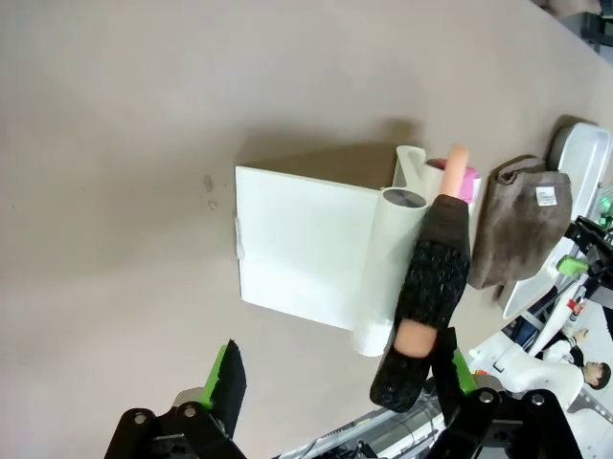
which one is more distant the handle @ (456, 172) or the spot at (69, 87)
The handle @ (456, 172)
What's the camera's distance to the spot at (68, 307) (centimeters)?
Roughly 18.5 centimeters
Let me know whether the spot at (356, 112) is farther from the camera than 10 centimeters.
Yes
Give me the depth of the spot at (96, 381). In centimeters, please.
Roughly 22.3 centimeters
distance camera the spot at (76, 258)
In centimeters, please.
Roughly 17.5 centimeters
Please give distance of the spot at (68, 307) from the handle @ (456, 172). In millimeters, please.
Roughly 256 millimeters
